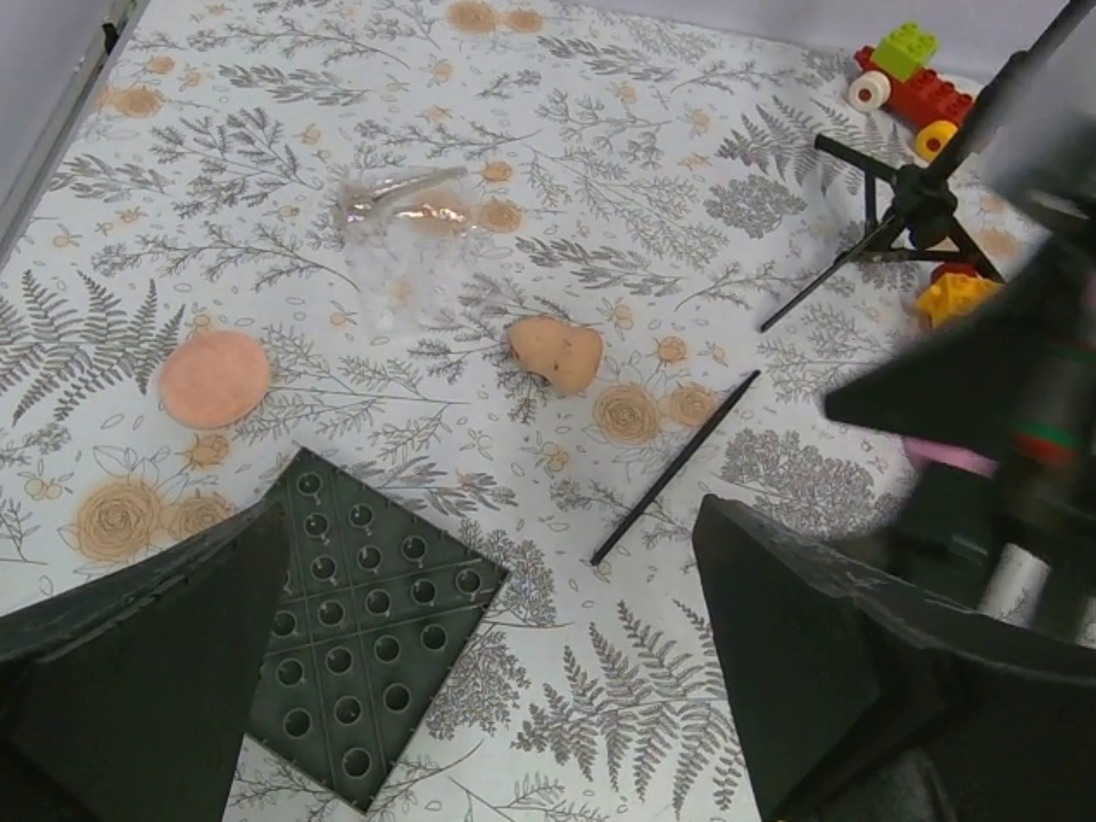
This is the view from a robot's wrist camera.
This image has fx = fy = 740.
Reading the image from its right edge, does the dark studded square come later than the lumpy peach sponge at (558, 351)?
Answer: yes
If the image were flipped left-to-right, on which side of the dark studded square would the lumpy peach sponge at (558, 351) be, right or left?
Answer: left
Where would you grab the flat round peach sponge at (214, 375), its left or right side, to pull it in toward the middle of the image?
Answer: right
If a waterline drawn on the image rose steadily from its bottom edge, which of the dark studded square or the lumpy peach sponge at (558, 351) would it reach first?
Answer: the dark studded square
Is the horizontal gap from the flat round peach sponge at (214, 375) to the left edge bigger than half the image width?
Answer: no
